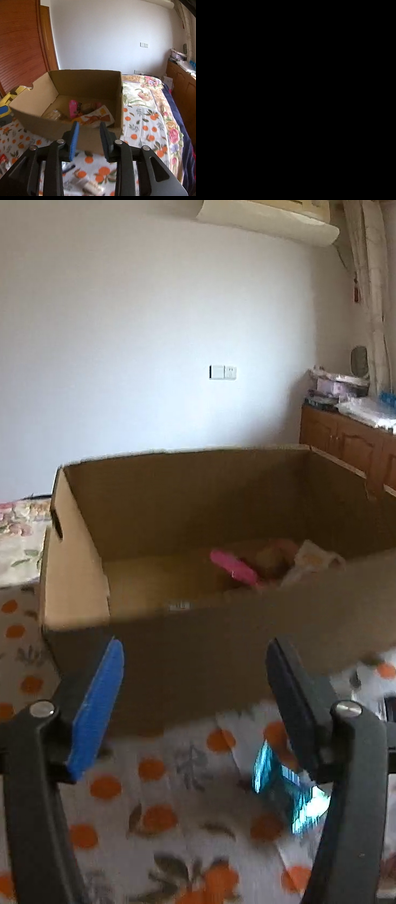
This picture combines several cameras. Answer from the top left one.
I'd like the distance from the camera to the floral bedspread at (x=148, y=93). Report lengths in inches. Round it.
approximately 34 inches
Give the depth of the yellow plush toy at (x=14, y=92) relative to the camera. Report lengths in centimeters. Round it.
approximately 50 centimeters
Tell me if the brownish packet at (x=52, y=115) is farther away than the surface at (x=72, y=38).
no
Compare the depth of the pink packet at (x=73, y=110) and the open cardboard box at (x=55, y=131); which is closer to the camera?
the open cardboard box
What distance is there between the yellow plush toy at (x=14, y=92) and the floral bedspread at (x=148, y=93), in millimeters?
approximately 1227 millimeters
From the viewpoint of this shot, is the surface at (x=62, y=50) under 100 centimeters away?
no
